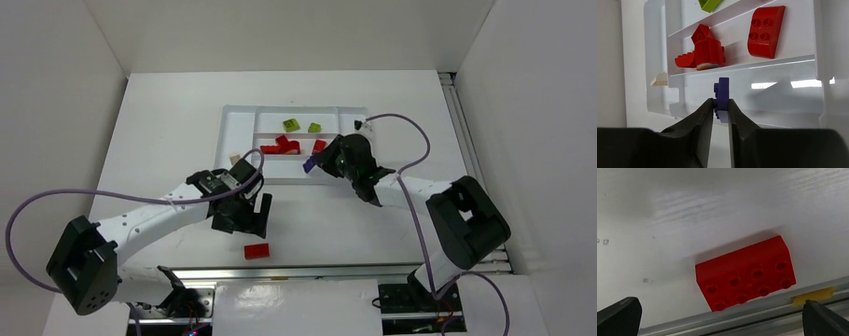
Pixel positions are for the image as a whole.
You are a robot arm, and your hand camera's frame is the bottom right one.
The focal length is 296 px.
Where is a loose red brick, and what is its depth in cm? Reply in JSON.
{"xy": [746, 273], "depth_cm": 19.4}
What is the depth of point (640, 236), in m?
0.189
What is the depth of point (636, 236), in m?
0.189
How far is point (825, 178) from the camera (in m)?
0.183
